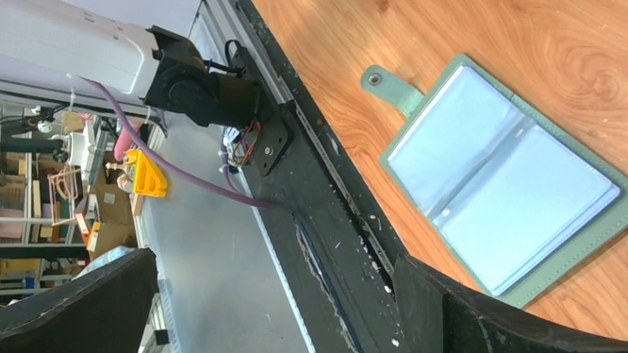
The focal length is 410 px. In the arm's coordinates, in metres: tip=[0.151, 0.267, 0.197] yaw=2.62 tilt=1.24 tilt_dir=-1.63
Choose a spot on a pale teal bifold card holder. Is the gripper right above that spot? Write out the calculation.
Pale teal bifold card holder: at (524, 201)
Going straight down, the gripper lands at: (508, 260)
Offset right in the image ≈ 0.013 m
Offset up in the image ≈ 0.036 m
Image right, in the arm's axes = (cos(yaw), sin(yaw)) = (cos(2.62), sin(2.62)) = (-0.867, 0.498)
Image up, in the arm's axes = (-sin(yaw), cos(yaw)) = (-0.498, -0.867)
Move = offset right × image right + offset up × image up = 0.013 × (-0.867, 0.498) + 0.036 × (-0.498, -0.867) = (-0.029, -0.025) m
Goal = tip + move = (0.151, 0.267) + (-0.029, -0.025) = (0.122, 0.242) m
Distance to move = √((-0.029)² + (-0.025)²) = 0.038 m
Lined up (within 0.02 m)? 0.038 ≥ 0.02, so no
